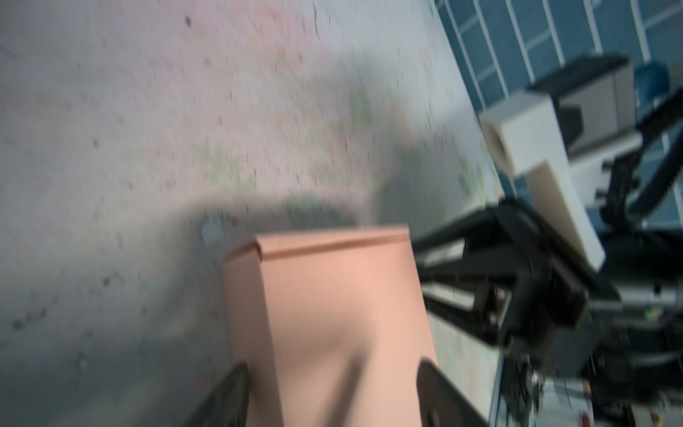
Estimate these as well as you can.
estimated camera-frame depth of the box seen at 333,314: 101 millimetres.
